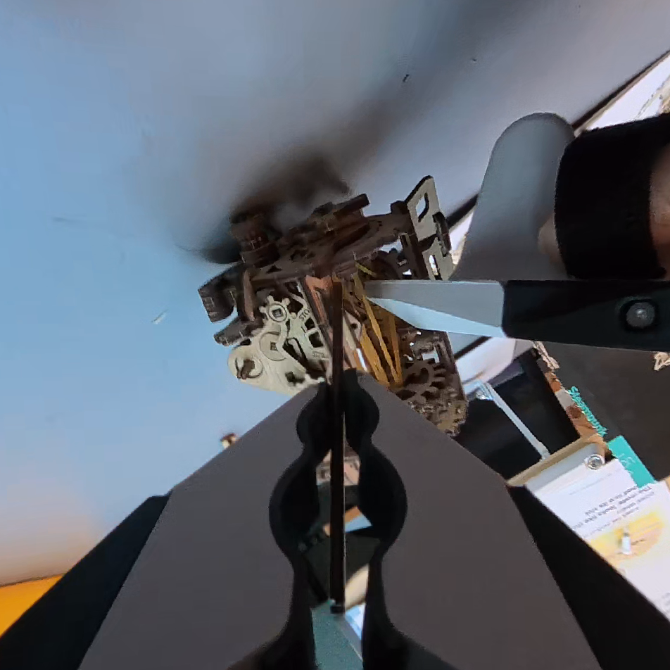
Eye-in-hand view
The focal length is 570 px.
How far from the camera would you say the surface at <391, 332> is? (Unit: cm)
About 20.2 cm.
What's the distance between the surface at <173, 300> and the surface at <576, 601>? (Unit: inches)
Looks like 7.2 in.
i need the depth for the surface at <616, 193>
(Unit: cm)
About 13.6 cm from the camera.
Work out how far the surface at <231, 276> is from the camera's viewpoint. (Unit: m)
Close to 0.198 m.
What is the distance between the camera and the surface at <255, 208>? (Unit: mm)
I'd say 203 mm.
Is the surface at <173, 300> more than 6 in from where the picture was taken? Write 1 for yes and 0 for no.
1
